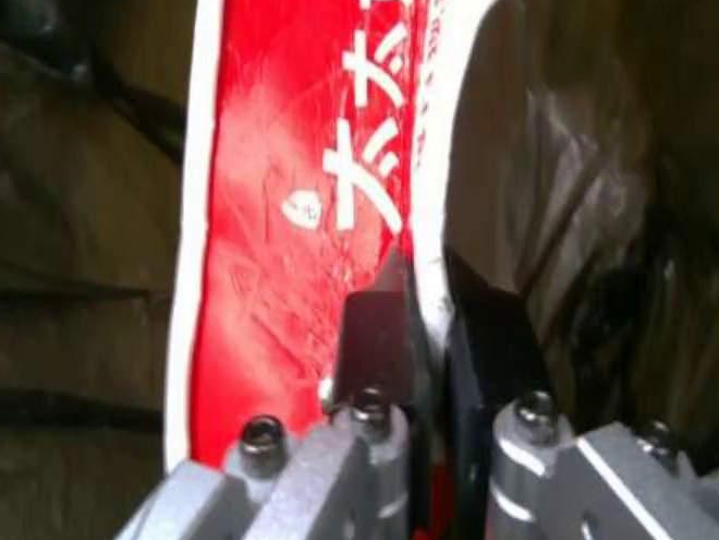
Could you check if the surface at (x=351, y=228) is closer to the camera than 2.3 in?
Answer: No.
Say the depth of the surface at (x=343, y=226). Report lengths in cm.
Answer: 14.3 cm.
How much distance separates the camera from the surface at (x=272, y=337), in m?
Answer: 0.144 m.
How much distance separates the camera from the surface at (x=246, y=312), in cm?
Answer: 14.7 cm.
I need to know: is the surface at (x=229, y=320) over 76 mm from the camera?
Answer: Yes.
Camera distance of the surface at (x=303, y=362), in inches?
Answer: 5.6 in.
